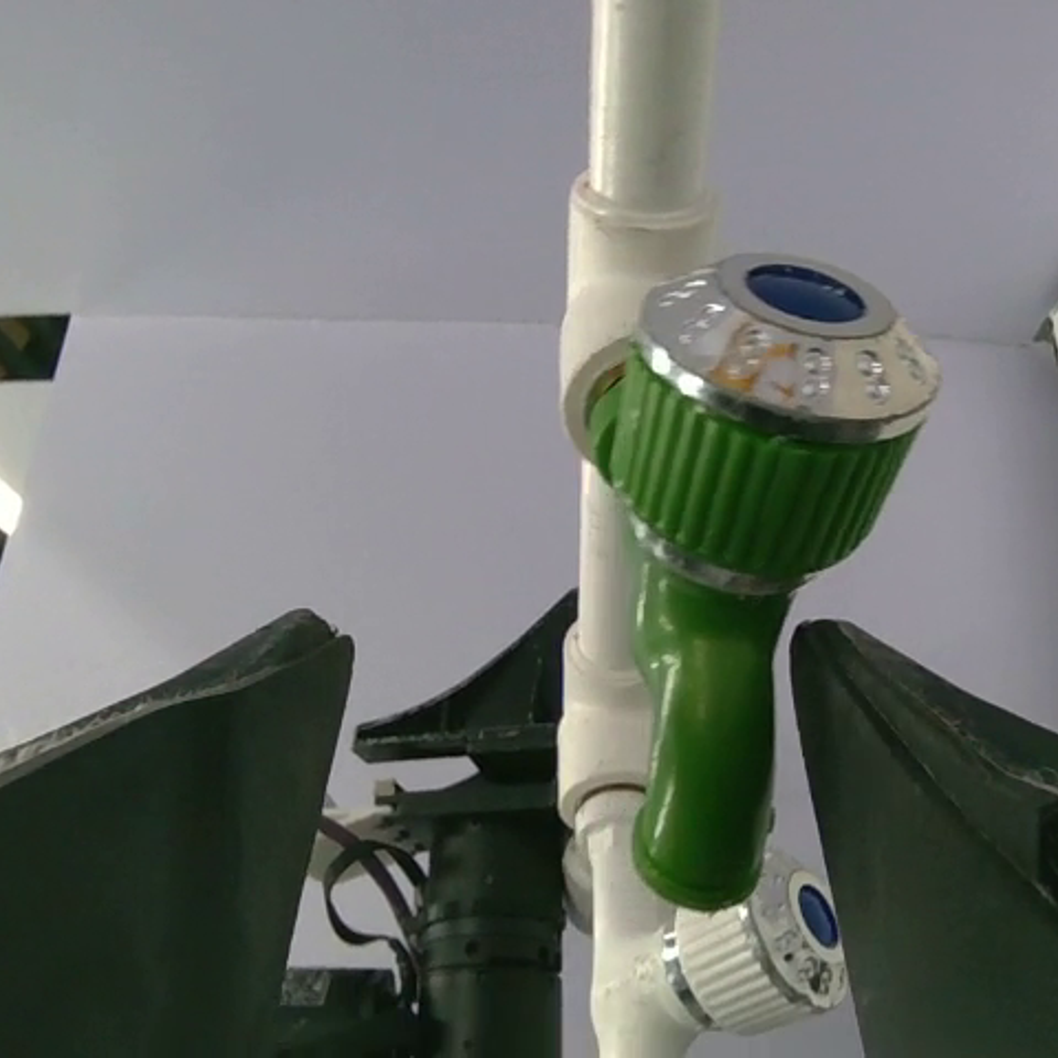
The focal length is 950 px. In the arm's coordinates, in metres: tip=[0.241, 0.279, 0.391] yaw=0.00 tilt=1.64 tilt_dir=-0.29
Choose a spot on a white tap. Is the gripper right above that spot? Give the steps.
White tap: at (739, 966)
Where the gripper would land: right of the picture
Error right in the picture ≈ 0.014 m (as if seen from straight overhead; perspective puts the point's pixel left of the landing spot)
Error up in the picture ≈ 0.108 m
Picture right, in the arm's axes = (cos(yaw), sin(yaw)) = (cos(0.00), sin(0.00)) = (1.000, 0.000)
Picture up, in the arm's axes = (-sin(yaw), cos(yaw)) = (0.000, 1.000)
Move = error right * picture right + error up * picture up = 0.014 * (1.000, 0.000) + 0.108 * (0.000, 1.000) = (0.014, 0.108) m
Goal = tip + move = (0.241, 0.279) + (0.014, 0.108) = (0.255, 0.387) m
Length of the move = sqrt(0.014^2 + 0.108^2) = 0.109 m
Lined up (within 0.02 m)? 0.109 >= 0.02, so no
